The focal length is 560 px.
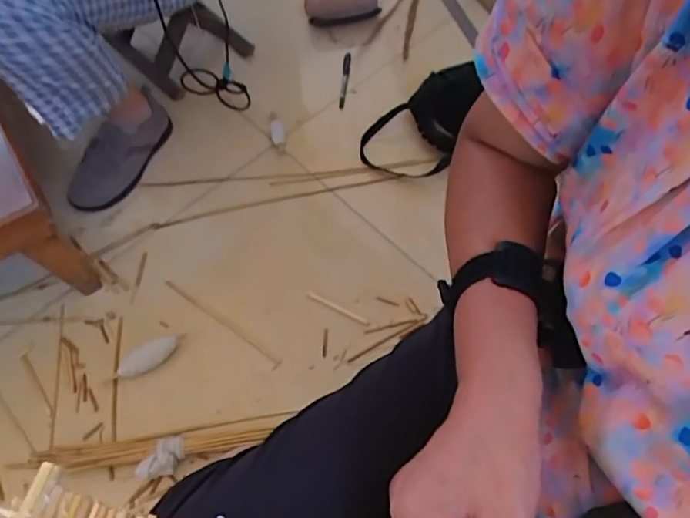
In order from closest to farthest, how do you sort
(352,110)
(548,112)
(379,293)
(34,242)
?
(548,112) → (34,242) → (379,293) → (352,110)

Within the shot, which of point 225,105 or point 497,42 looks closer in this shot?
point 497,42

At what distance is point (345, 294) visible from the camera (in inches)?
34.88

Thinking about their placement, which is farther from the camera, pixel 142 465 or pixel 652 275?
pixel 142 465

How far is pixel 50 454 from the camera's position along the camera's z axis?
766 mm

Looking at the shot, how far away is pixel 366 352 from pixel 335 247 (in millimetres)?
198

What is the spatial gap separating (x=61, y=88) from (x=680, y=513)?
0.794m

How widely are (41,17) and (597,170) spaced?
0.640 metres

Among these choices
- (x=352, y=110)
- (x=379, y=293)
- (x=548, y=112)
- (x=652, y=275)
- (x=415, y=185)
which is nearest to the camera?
(x=652, y=275)

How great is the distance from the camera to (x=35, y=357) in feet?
2.749

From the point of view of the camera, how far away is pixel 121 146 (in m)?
0.972

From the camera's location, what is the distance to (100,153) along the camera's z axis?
0.951 metres

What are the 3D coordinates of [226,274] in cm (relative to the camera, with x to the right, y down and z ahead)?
(-19.3, 2.6, 91.2)

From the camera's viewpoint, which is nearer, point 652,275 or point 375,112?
point 652,275

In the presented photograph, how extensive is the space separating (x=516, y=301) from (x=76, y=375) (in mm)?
715

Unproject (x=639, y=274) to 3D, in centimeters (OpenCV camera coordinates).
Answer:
(14.1, 0.8, 26.7)

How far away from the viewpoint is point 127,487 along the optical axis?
74.4 cm

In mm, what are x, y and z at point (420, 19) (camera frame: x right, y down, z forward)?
(161, -514, 1200)

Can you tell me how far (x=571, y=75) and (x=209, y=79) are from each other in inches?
33.46

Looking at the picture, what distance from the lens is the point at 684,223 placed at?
0.239m

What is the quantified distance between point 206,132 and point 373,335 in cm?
48.3

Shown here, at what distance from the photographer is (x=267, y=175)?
1.004 metres

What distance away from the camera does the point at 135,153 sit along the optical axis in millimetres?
997
